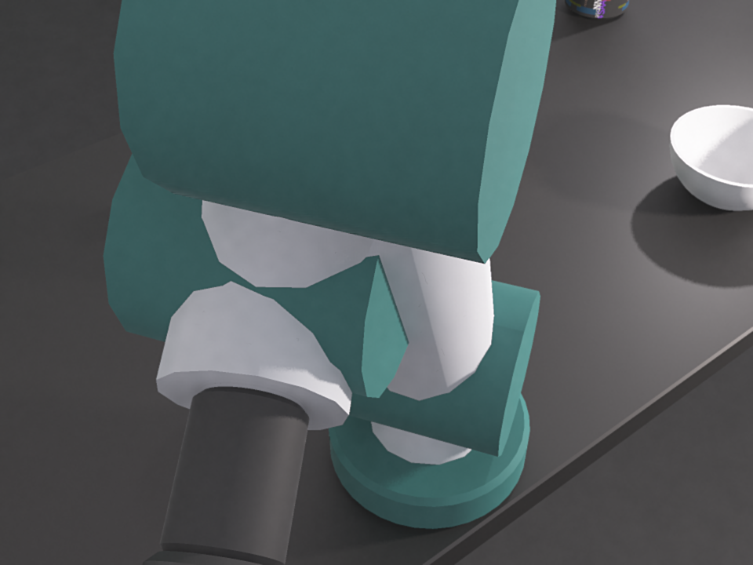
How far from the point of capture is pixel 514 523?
1.41 meters

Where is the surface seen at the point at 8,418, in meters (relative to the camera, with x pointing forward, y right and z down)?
(0.668, -0.270, 0.100)

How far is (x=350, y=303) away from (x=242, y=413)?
0.197ft

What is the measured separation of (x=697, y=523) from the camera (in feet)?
4.60

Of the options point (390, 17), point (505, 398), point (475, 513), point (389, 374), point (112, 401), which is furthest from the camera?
point (112, 401)

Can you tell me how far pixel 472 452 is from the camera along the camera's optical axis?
600mm

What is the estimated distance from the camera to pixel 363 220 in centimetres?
27.9

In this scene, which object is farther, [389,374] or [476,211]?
[389,374]

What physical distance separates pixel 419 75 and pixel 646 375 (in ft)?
1.64

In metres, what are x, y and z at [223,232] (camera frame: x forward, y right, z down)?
(0.343, -0.057, -0.019)

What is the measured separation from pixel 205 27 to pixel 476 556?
1227mm

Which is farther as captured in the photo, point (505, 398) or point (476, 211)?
point (505, 398)

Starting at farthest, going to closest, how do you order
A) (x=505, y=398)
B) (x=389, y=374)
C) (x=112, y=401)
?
1. (x=112, y=401)
2. (x=505, y=398)
3. (x=389, y=374)

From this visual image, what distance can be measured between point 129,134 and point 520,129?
0.414ft

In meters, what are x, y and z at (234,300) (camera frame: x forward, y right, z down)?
(0.355, -0.055, 0.007)

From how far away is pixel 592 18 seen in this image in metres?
1.06

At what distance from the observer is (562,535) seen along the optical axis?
1.39m

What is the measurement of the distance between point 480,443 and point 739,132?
0.48 meters

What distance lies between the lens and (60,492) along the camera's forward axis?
62.3 cm

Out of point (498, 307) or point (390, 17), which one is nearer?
point (390, 17)

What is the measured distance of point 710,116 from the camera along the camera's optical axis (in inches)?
33.40

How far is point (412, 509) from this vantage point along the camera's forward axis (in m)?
0.58

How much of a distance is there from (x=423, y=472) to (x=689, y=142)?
44.9 centimetres
